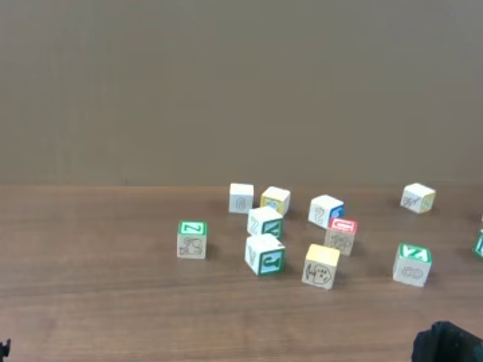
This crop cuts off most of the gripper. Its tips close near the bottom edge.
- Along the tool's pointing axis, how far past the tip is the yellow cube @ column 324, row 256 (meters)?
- 0.290 m
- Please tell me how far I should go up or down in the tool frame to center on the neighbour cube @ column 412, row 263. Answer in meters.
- 0.184 m down
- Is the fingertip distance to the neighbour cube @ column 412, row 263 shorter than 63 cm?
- yep
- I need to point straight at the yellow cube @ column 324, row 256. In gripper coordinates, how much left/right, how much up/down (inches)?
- 4.3 in to the right, 6.9 in down
